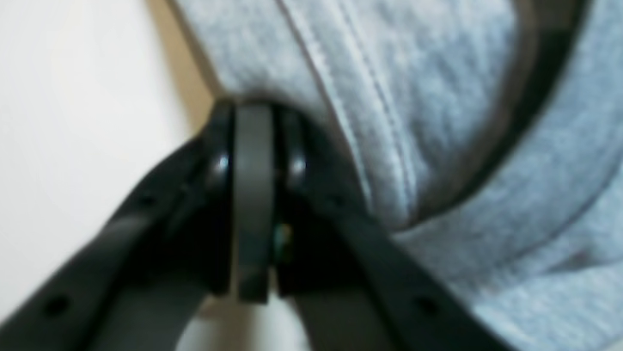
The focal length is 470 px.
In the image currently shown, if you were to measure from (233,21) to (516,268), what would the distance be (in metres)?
0.092

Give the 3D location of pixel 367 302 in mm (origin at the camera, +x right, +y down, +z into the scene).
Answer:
(7, 18, 68)

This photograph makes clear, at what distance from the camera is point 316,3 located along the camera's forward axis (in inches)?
3.98

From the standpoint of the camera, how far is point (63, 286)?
63mm

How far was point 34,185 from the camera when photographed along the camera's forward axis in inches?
4.32

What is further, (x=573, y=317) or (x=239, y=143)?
(x=573, y=317)

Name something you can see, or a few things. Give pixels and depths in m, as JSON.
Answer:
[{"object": "T-shirt", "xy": [419, 10], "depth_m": 0.104}]

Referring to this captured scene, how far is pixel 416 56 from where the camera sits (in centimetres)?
10.7

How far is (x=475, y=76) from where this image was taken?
109mm

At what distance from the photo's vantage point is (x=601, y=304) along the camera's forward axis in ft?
0.423

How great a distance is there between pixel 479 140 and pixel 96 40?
0.092 m

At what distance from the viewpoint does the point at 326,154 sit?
0.105 m

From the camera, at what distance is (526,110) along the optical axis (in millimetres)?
112

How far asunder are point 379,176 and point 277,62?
0.118 feet

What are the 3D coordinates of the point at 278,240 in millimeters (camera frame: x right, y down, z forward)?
(-7, 13, 98)
